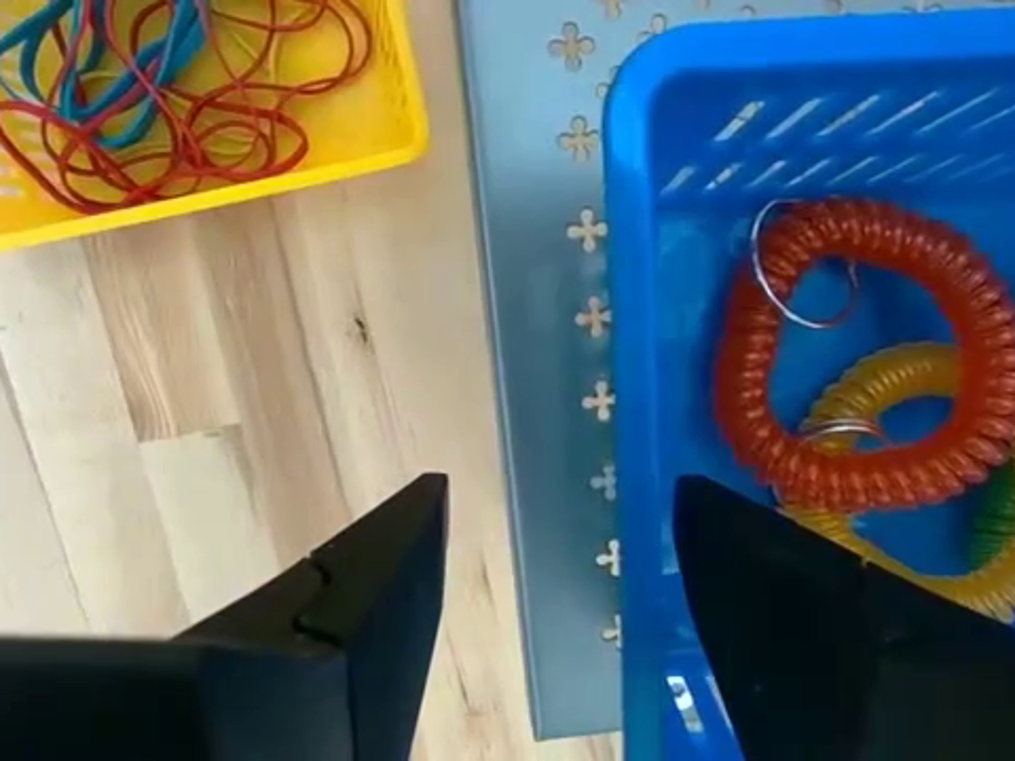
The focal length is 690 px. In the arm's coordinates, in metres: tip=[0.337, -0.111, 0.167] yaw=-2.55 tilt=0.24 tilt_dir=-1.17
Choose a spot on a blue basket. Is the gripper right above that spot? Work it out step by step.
Blue basket: pixel (984, 117)
Where the gripper would land: (567, 501)
Offset right in the image: about 0.053 m
Offset up in the image: about 0.056 m
Image right, in the arm's axes = (cos(yaw), sin(yaw)) = (cos(-2.55), sin(-2.55)) = (-0.830, -0.558)
Image up, in the arm's axes = (-sin(yaw), cos(yaw)) = (0.558, -0.830)
Move = offset right * image right + offset up * image up = 0.053 * (-0.830, -0.558) + 0.056 * (0.558, -0.830) = (-0.013, -0.076) m
New position = tip + move = (0.337, -0.111) + (-0.013, -0.076) = (0.324, -0.187) m
Distance to move = sqrt((-0.013)^2 + (-0.076)^2) = 0.077 m
Lined up (within 0.02 m)? 0.077 >= 0.02, so no
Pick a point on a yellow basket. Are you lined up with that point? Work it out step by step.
Yellow basket: pixel (362, 123)
Where the gripper would land: (567, 501)
Offset right in the image: about -0.056 m
Offset up in the image: about 0.099 m
Image right, in the arm's axes = (cos(yaw), sin(yaw)) = (cos(-2.55), sin(-2.55)) = (-0.830, -0.558)
Image up, in the arm's axes = (-sin(yaw), cos(yaw)) = (0.558, -0.830)
Move = offset right * image right + offset up * image up = -0.056 * (-0.830, -0.558) + 0.099 * (0.558, -0.830) = (0.102, -0.051) m
New position = tip + move = (0.337, -0.111) + (0.102, -0.051) = (0.439, -0.162) m
Distance to move = sqrt(0.102^2 + (-0.051)^2) = 0.114 m
Lined up (within 0.02 m)? 0.114 >= 0.02, so no
